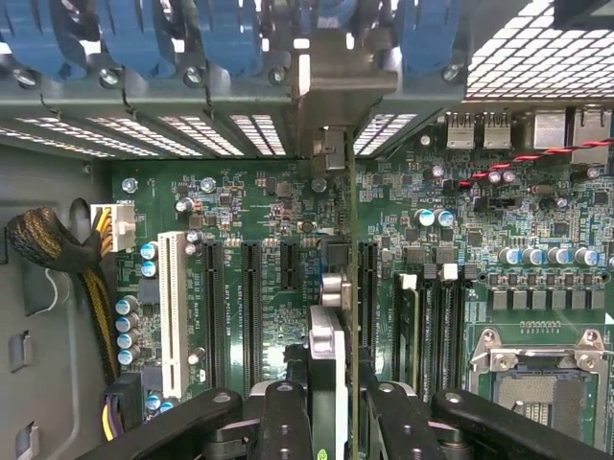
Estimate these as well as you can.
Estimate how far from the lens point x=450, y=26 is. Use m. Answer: ~0.076 m.
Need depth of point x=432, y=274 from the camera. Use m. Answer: ~0.184 m.
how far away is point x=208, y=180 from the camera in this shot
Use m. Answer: ~0.200 m.
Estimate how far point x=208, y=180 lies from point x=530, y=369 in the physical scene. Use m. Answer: ~0.202 m.
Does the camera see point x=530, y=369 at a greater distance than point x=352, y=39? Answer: Yes.
